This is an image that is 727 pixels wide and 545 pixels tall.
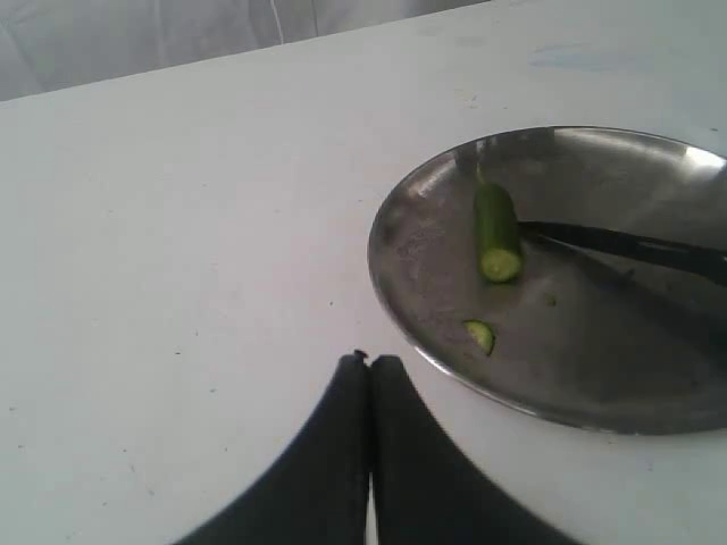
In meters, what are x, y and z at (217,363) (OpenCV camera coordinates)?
(-0.079, 0.064, 0.307)

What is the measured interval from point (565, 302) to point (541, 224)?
0.068 m

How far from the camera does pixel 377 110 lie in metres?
0.545

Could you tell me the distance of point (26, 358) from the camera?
1.069ft

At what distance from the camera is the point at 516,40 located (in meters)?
0.652

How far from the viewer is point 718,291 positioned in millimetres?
305

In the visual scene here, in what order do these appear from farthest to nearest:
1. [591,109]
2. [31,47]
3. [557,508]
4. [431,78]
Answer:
[31,47]
[431,78]
[591,109]
[557,508]

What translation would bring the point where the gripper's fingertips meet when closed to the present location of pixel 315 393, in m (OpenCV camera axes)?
(-0.025, 0.042, 0.164)

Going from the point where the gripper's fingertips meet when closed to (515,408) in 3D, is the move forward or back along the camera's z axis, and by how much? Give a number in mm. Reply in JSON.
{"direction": "forward", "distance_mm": 140}

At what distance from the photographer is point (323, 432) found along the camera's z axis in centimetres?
8.5

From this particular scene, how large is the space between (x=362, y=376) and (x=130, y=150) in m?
0.498

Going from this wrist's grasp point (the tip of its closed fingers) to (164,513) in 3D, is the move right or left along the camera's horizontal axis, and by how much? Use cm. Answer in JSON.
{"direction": "left", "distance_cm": 8.6}

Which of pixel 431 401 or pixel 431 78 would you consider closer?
pixel 431 401

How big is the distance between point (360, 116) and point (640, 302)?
1.048 feet

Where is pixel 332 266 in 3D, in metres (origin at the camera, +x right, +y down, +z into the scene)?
(-0.019, 0.012, 0.363)

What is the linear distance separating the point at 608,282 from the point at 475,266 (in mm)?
75

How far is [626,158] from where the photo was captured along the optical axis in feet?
1.319

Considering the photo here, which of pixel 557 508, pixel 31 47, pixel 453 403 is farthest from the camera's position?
pixel 31 47

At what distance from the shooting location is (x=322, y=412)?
0.091 m

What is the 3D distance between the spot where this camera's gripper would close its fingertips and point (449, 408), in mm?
161

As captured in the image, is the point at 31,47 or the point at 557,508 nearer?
the point at 557,508

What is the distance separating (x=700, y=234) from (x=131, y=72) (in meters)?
0.685

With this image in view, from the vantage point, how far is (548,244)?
1.151 ft

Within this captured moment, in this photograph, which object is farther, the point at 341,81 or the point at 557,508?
the point at 341,81

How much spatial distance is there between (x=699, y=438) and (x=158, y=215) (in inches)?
14.75

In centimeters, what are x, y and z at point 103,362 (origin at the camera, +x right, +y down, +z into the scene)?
(-14.5, 6.5, 31.7)

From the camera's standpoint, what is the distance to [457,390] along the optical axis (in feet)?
0.908
